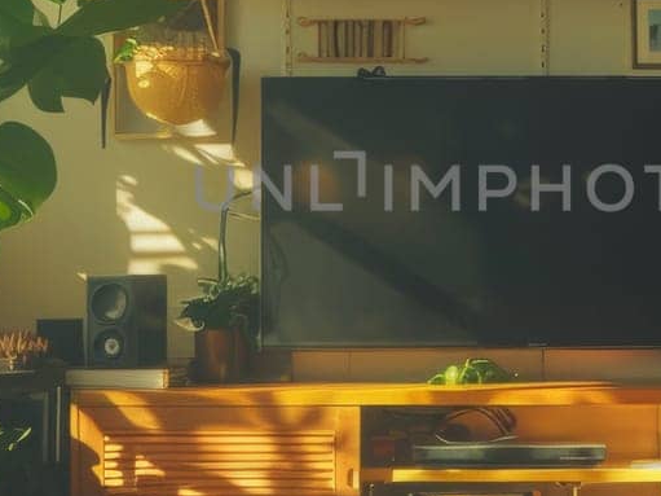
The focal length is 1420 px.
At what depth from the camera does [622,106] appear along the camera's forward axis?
3.44 m

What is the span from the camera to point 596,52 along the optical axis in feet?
11.8

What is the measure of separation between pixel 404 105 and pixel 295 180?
325mm

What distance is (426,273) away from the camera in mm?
3471

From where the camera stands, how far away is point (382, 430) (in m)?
3.45

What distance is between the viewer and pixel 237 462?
323 centimetres

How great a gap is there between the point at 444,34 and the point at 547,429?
104 cm

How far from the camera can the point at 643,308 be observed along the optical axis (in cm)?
341

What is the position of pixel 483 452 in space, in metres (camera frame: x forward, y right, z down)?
(3.28, 0.35, 0.47)

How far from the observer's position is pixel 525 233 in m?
3.45

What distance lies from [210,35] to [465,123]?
71cm

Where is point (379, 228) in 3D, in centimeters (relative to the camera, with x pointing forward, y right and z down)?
(349, 12, -5)

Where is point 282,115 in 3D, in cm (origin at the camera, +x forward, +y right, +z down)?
(352, -11, -33)

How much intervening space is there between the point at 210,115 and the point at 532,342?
39.6 inches

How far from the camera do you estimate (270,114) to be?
11.5 ft

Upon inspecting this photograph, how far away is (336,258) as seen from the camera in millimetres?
3491

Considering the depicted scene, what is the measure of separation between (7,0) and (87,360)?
3.03 feet

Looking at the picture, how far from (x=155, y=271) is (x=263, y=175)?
43 centimetres
